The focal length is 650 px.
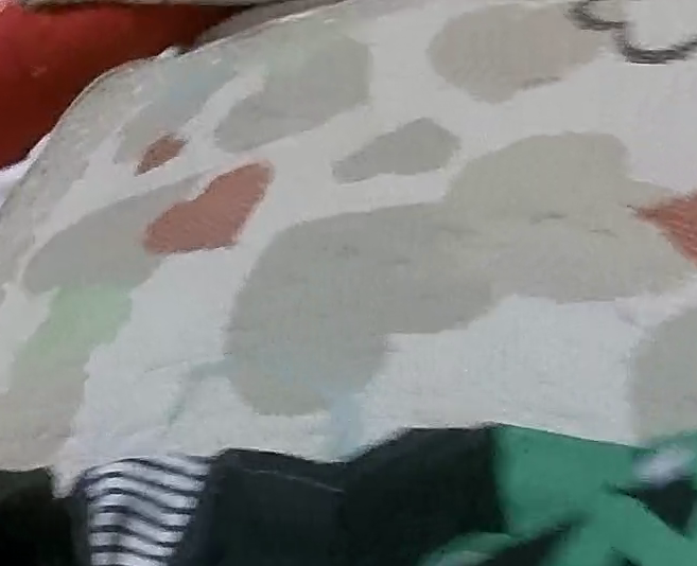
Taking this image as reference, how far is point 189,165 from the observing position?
1.488ft

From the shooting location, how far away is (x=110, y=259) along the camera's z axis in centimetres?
40.4

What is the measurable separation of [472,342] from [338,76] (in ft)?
0.902

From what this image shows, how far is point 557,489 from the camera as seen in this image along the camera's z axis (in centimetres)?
16.8

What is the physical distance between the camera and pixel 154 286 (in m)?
0.354

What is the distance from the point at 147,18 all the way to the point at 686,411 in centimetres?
69.0

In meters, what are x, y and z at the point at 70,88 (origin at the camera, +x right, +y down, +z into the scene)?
(-0.296, -0.238, 0.679)

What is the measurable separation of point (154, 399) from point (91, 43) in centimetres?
54.6

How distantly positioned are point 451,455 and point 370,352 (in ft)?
0.248

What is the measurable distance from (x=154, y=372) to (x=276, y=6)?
1.677 ft

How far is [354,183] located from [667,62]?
19.6cm

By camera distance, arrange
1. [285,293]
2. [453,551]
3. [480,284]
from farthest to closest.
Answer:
1. [285,293]
2. [480,284]
3. [453,551]

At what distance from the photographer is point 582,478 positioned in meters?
0.170

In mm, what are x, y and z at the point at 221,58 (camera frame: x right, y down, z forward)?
(-109, -220, 595)

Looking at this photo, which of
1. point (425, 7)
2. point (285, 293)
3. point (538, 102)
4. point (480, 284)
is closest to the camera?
point (480, 284)

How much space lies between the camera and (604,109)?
1.026 feet

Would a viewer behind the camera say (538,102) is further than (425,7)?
No

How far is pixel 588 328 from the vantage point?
0.730 ft

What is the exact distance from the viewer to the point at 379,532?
0.569ft

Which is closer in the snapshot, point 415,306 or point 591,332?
point 591,332

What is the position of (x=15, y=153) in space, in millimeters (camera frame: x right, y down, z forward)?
(-368, -170, 680)

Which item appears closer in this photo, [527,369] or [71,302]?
[527,369]

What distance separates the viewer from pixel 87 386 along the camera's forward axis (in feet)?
1.022
